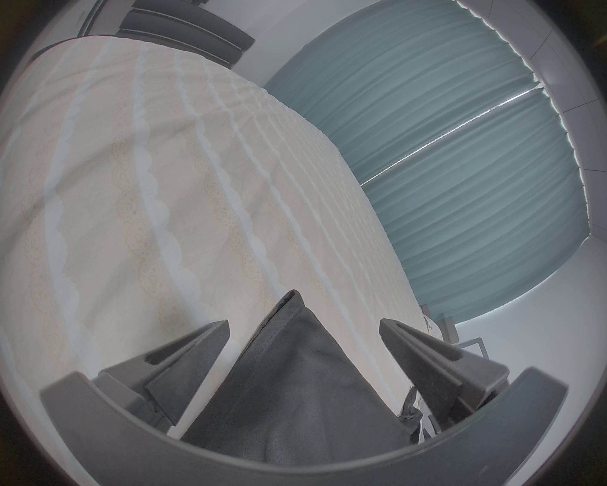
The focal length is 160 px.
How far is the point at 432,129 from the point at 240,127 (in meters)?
1.480

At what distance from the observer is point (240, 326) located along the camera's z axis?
11.4 centimetres

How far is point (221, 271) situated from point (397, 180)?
1456 millimetres

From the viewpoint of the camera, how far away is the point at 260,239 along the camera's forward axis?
0.168 metres

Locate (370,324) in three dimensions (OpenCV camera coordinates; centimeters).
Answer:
(12.9, 15.5, 28.1)

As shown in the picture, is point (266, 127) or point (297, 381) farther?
point (266, 127)

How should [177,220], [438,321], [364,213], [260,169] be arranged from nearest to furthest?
[177,220], [260,169], [364,213], [438,321]

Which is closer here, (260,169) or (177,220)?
(177,220)

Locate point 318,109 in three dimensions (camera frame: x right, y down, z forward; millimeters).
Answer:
(148, -1231, 1256)

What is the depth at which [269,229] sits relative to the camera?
0.608 ft

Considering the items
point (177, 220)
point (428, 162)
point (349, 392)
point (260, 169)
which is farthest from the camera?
point (428, 162)

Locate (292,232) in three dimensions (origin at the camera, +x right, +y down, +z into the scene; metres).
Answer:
(-0.013, -0.014, 0.217)

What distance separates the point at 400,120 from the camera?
39.16 inches

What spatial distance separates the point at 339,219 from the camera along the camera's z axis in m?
0.378

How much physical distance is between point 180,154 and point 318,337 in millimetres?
237

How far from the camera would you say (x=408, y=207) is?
1.210m

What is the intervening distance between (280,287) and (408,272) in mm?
1594

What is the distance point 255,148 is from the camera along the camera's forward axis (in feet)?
0.771

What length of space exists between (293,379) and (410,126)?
1.600 m

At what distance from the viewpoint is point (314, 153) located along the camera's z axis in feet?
1.613

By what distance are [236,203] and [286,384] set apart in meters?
0.175

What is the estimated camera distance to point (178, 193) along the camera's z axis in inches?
4.50

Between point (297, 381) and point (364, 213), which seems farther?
point (364, 213)
